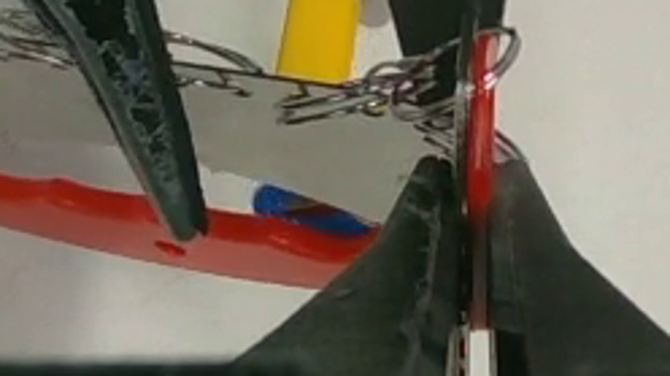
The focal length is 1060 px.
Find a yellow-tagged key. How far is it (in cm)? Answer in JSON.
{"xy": [325, 9], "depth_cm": 30.6}
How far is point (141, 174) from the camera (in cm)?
13.5
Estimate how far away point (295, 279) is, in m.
0.212
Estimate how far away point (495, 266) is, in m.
0.103
